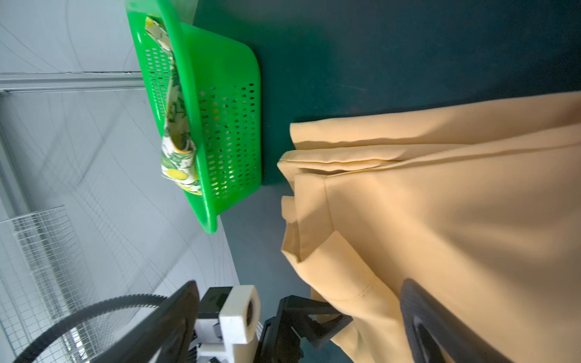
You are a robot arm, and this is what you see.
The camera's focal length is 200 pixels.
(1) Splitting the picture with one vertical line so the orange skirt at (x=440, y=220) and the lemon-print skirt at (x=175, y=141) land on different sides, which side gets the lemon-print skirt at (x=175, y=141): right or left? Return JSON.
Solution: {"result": "left"}
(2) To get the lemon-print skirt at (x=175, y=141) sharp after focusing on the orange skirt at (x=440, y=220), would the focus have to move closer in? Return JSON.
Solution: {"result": "no"}
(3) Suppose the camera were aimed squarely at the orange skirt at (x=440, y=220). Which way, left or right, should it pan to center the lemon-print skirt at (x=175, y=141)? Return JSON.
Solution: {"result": "left"}
